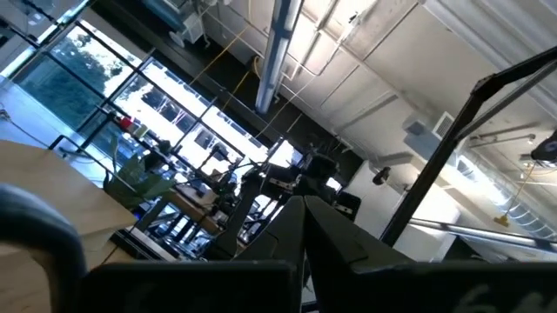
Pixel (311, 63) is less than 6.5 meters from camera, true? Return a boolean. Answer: true
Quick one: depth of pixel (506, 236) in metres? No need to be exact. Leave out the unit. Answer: 2.8
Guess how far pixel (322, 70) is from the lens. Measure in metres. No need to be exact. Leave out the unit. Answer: 3.6
